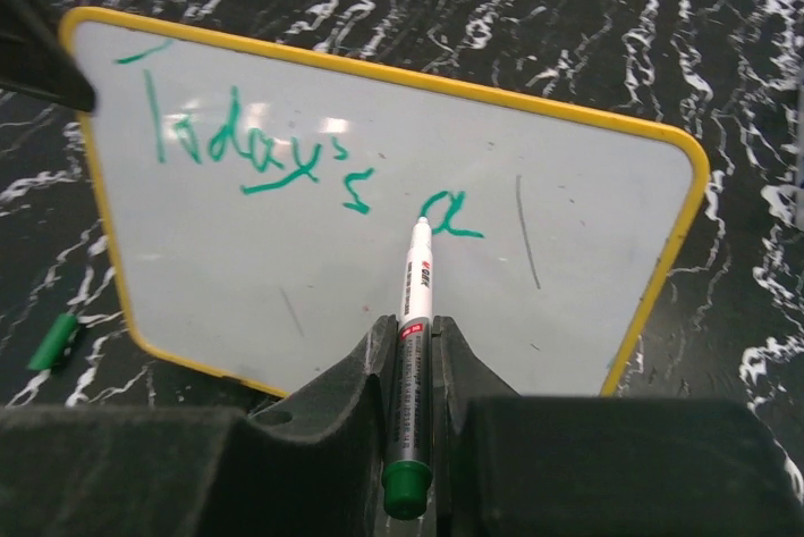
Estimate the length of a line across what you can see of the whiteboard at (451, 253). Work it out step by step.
Physical span ≈ 29.3 cm
Edge pixels: (95, 182), (655, 295)
Span in the image = √((655 - 95)² + (295 - 182)²) = 571 px
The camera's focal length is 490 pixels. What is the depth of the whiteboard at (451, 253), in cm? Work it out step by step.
Distance from the camera = focal length × physical span / span in the image = 490 × 29.3 / 571 = 25.1 cm
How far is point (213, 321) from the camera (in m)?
0.296
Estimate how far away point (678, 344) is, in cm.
35.0
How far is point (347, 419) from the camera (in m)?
0.071
